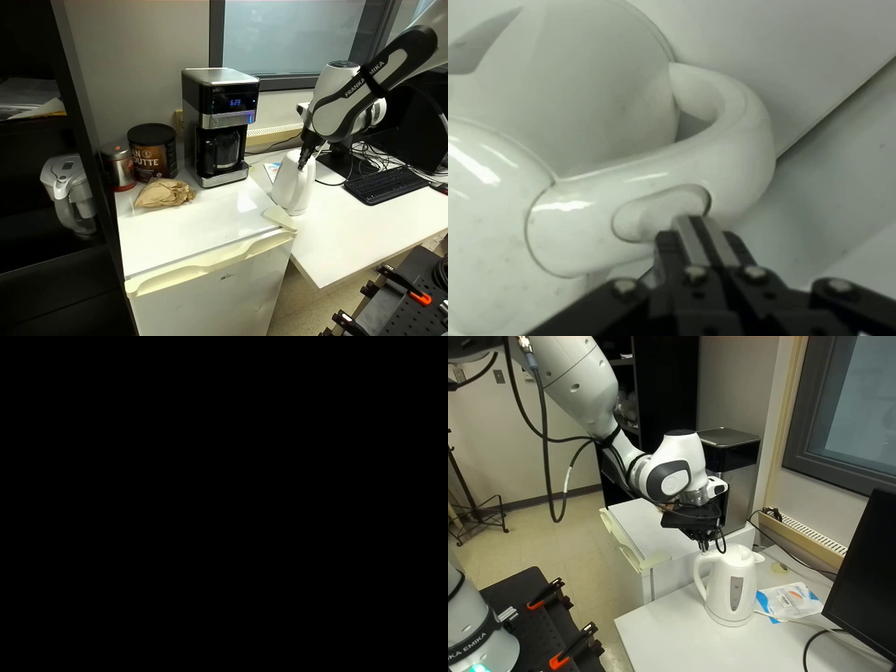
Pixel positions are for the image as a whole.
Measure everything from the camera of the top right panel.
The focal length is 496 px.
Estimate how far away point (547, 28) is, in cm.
25.8
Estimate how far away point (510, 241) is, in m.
0.186
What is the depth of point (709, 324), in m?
0.102
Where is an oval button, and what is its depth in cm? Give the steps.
Position in the image: (646, 216)
Edge pixels: (614, 234), (704, 189)
Size in the image = sqrt((704 - 614)**2 + (234 - 189)**2) = 101 px
Real size ~ 3.7 cm
Depth = focal length * real size / size in the image = 496 * 3.7 / 101 = 18.2 cm
